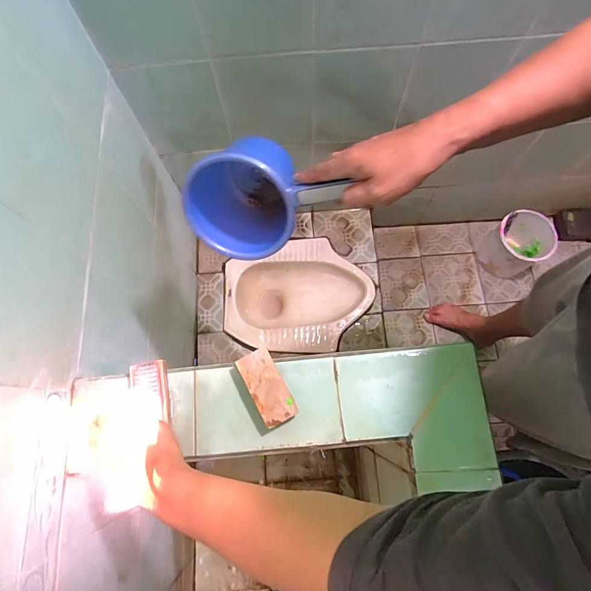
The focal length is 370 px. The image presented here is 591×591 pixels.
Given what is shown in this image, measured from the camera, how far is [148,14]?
0.653 meters

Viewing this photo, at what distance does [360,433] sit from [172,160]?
0.867m

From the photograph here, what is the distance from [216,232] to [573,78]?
0.423 meters

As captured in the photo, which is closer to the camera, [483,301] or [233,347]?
[233,347]

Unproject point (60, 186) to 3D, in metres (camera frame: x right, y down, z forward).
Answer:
(-0.366, -0.171, 0.571)

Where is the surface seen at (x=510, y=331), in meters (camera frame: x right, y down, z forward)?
(0.670, 0.114, 1.141)

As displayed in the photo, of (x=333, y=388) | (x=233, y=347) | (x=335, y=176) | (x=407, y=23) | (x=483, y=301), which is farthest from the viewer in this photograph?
(x=483, y=301)

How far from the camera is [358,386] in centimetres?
52.5

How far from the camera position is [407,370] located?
52.6 centimetres

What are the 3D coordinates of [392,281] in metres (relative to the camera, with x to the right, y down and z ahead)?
(0.369, -0.052, 1.396)

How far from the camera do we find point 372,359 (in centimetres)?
53.3

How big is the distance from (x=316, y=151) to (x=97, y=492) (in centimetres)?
90.0

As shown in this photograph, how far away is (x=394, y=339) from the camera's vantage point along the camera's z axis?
4.359 ft

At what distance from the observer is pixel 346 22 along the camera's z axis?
2.197 ft

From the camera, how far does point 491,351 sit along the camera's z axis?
52.05 inches

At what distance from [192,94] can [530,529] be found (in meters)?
0.923

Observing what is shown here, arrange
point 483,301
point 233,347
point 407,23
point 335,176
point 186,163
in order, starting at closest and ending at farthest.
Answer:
point 335,176
point 407,23
point 186,163
point 233,347
point 483,301

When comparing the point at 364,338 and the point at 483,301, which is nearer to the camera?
the point at 364,338

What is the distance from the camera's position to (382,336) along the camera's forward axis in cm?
120.3

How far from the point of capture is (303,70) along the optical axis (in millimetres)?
758

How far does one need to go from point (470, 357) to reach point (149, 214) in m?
0.757

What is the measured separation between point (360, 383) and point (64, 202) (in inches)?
21.02
